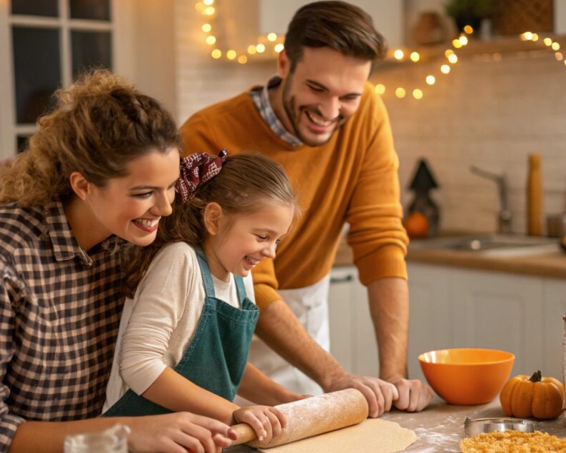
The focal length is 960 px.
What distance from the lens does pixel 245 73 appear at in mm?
4521

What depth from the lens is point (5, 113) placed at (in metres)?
4.13

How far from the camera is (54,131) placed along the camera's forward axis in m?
1.58

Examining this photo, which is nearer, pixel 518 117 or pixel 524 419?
pixel 524 419

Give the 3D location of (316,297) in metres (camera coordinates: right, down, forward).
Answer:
(0.09, 0.19, 2.58)

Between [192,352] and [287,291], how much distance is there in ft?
2.93

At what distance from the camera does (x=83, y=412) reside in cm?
163

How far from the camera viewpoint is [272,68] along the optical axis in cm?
458

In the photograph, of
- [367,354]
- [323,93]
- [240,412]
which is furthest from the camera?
[367,354]

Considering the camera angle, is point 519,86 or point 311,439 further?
point 519,86

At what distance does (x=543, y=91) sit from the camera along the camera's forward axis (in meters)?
4.19

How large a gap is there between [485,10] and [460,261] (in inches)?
46.5

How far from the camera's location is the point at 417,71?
4676 millimetres

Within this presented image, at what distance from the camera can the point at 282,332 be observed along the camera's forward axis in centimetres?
204

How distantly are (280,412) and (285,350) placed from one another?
0.44 metres

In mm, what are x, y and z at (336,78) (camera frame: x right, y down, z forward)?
(117, -322, 2098)

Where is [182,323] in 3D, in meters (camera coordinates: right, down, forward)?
(-0.17, 0.17, 1.64)

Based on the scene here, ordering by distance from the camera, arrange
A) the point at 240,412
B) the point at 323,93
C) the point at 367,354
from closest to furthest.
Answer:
the point at 240,412, the point at 323,93, the point at 367,354

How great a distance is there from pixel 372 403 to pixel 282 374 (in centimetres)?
70

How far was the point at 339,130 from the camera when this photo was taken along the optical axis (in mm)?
2444

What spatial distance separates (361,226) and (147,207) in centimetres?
99

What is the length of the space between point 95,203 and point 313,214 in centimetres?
99
